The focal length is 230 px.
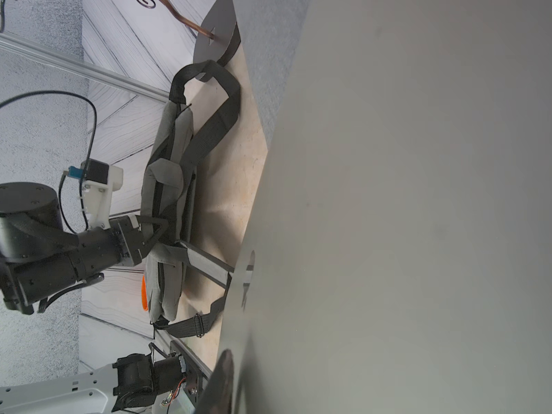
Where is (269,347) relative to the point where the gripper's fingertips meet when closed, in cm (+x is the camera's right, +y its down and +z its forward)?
(0.4, 0.3, 0.6)

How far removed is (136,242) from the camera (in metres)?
0.32

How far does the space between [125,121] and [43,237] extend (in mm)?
674

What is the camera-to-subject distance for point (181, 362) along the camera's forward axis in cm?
50.0

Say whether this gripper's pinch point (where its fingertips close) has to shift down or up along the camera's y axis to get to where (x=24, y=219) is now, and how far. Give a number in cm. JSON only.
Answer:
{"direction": "up", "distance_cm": 4.3}

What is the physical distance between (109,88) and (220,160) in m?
0.59

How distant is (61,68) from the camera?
61.8cm

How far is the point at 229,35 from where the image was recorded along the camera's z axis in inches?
16.68

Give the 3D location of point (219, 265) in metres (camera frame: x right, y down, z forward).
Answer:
(-0.085, 0.083, 0.338)

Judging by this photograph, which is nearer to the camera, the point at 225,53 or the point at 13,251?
the point at 13,251

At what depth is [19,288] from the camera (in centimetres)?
22.3

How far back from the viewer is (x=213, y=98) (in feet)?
1.48

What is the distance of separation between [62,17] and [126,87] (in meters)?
0.19

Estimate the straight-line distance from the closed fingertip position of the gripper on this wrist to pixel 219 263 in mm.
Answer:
262

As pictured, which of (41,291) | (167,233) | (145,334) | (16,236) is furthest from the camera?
(145,334)

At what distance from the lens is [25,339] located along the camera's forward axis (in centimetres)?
55.4

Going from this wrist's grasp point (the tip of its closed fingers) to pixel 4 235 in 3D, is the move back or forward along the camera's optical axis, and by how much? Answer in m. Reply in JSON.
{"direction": "forward", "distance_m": 0.104}

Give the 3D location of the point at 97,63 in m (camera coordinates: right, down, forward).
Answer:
(-0.547, -0.406, 0.680)

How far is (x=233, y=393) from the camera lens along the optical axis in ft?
0.21

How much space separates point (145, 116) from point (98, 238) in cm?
62.6

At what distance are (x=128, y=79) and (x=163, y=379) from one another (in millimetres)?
794

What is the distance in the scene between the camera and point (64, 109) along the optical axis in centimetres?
65.6

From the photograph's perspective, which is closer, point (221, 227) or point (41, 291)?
point (41, 291)

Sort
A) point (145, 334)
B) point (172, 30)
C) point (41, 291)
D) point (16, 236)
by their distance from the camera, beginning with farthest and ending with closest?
1. point (145, 334)
2. point (172, 30)
3. point (41, 291)
4. point (16, 236)

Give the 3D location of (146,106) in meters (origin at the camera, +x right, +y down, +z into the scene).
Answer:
(-0.447, -0.322, 0.775)

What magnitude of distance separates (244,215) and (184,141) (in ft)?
0.54

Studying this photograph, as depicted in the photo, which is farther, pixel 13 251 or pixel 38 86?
pixel 38 86
